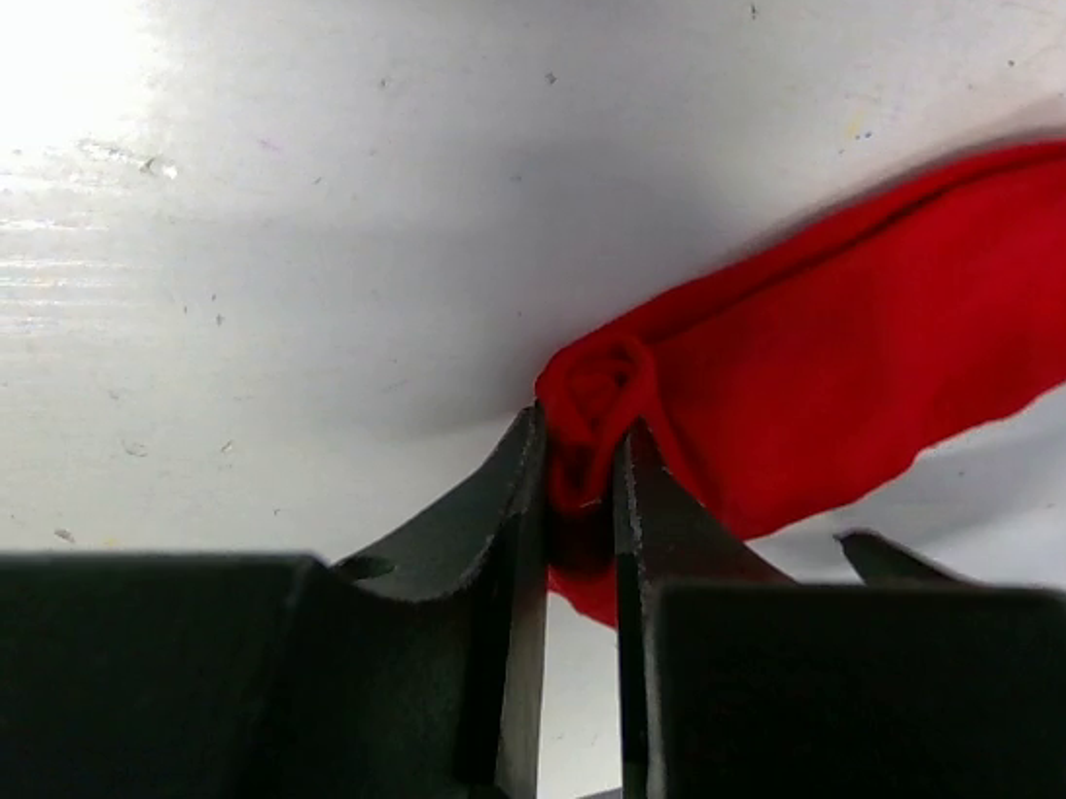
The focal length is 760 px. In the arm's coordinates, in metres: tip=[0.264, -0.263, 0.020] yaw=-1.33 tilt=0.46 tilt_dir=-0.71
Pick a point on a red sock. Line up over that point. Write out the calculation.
Red sock: at (895, 313)
Going straight down, the gripper lands at: (589, 427)
Offset right in the image ≈ 0.072 m
Offset up in the image ≈ 0.009 m
Image right, in the arm's axes = (cos(yaw), sin(yaw)) = (cos(-1.33), sin(-1.33)) = (0.238, -0.971)
Image up, in the arm's axes = (-sin(yaw), cos(yaw)) = (0.971, 0.238)
Move = offset right × image right + offset up × image up = 0.072 × (0.238, -0.971) + 0.009 × (0.971, 0.238) = (0.026, -0.068) m
Goal = tip + move = (0.264, -0.263) + (0.026, -0.068) = (0.290, -0.331) m
Distance to move = √(0.026² + (-0.068)²) = 0.073 m
Lined up already (within 0.02 m)? 0.073 ≥ 0.02, so no
